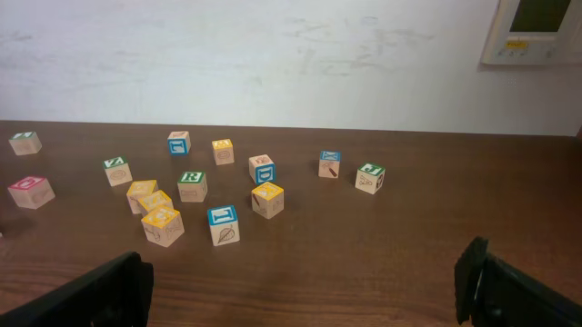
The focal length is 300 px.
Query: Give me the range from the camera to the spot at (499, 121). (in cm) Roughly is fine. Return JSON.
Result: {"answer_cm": 59}
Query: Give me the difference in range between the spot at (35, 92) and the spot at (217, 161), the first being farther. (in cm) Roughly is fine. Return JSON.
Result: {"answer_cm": 13}
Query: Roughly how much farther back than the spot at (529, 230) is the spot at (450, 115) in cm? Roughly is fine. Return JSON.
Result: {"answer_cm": 24}
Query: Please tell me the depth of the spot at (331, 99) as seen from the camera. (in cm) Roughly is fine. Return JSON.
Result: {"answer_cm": 59}
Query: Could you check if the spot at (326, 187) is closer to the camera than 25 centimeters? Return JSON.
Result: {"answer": false}
